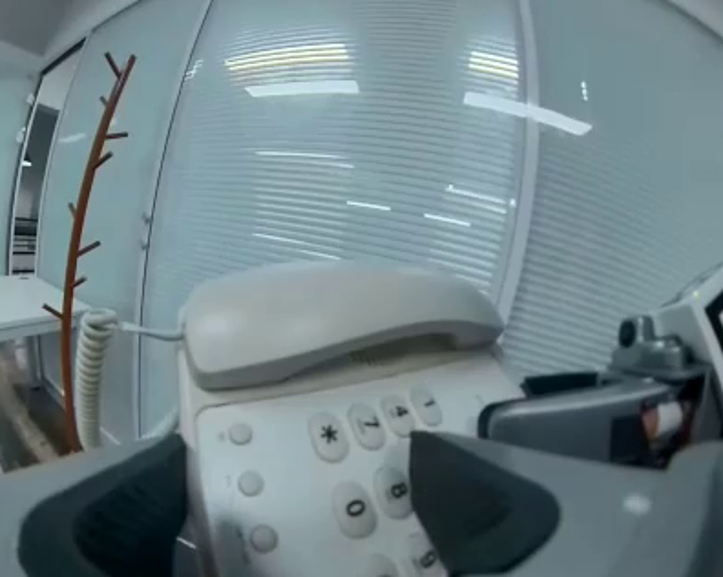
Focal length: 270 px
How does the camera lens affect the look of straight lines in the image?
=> They look curved, with wide-angle distortion.
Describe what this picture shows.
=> A robot gripper's fingers are in front of a pale desk phone with a coiled cord, with frosted glass panels and a brown coat stand behind it.
From this vantage point, how far off is the spot at <501, 119>, in centimetres?
=> 64.2 cm.
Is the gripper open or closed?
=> It is open.
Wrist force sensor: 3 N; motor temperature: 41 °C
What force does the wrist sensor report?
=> 3 N
